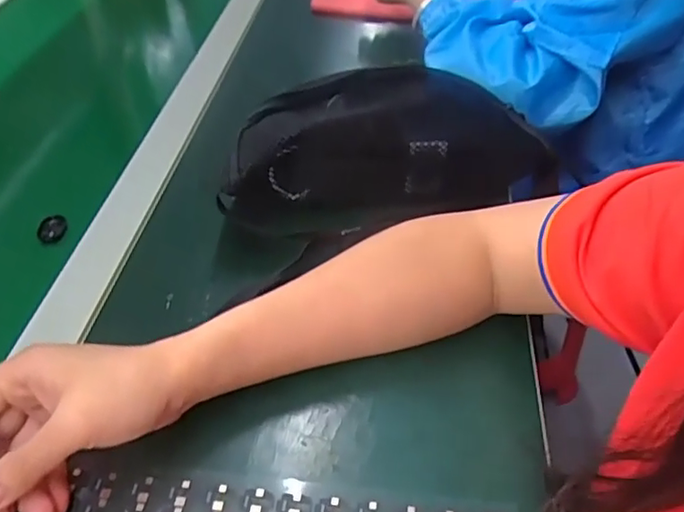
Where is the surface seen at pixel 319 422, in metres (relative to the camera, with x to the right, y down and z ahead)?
(-0.013, 0.100, 0.351)

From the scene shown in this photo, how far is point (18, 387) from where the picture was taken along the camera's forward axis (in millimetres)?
297

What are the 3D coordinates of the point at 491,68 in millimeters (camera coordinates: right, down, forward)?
(152, -191, 593)

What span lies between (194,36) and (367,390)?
5.450 ft

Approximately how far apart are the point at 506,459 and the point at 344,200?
23.4cm

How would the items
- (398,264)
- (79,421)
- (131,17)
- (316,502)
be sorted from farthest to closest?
(131,17), (398,264), (316,502), (79,421)

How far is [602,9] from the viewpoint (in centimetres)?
56.6

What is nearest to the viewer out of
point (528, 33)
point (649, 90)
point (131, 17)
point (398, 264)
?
point (398, 264)

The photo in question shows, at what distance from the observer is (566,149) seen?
28.24 inches

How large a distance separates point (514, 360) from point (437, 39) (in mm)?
410

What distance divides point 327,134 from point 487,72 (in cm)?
23.7

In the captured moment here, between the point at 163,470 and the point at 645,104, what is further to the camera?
the point at 645,104

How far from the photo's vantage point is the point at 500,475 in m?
0.329

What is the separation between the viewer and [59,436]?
28.5 cm

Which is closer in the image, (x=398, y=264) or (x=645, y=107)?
(x=398, y=264)

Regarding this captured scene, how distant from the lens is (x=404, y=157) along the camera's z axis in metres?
0.466

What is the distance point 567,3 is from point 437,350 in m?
0.392

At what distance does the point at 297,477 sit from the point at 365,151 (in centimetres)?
25.0

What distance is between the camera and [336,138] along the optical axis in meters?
0.453

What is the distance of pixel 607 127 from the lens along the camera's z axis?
2.305 feet

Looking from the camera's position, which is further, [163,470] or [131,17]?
[131,17]

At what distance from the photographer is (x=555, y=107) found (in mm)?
580

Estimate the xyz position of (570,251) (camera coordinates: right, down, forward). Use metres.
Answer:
(0.121, -0.002, 0.309)
